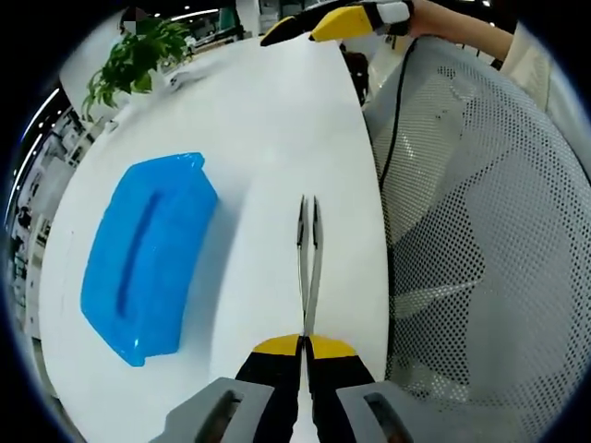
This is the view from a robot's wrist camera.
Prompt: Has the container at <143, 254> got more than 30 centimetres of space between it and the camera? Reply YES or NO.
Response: NO.

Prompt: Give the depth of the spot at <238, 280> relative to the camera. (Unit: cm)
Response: 14.2

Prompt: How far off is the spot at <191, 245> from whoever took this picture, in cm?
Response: 13.9

